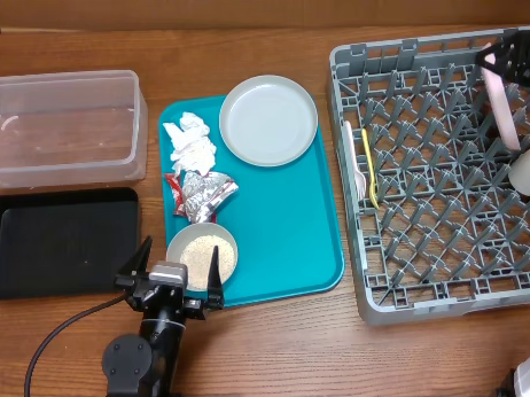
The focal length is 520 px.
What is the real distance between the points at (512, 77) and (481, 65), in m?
0.058
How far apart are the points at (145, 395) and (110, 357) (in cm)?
5.8
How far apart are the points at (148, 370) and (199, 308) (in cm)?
11.8
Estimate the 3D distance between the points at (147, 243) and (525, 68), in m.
0.567
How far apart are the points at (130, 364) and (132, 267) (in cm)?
15.7
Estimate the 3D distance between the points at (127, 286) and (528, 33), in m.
0.616
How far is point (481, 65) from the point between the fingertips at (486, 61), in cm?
4.1
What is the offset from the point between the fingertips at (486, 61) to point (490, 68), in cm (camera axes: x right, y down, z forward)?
-1.0, 2.2, -4.4
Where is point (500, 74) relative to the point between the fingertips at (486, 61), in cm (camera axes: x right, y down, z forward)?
-0.1, 3.4, -6.0
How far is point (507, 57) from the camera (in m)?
0.776
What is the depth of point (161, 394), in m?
0.664
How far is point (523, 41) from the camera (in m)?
0.671
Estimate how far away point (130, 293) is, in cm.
68.4
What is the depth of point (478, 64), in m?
0.735
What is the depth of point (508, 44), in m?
0.691
